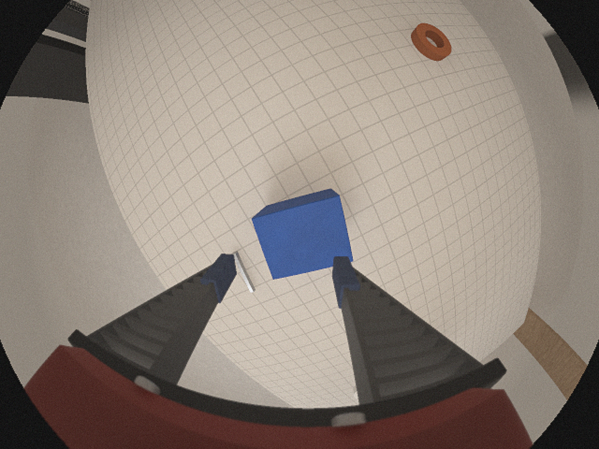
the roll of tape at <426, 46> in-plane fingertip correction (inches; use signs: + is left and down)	-6.7, -8.8
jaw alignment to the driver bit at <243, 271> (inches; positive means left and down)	2.7, 3.5
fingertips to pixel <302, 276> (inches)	6.8
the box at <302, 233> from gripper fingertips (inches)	3.2
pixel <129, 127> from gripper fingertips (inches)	13.2
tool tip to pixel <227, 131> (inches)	7.6
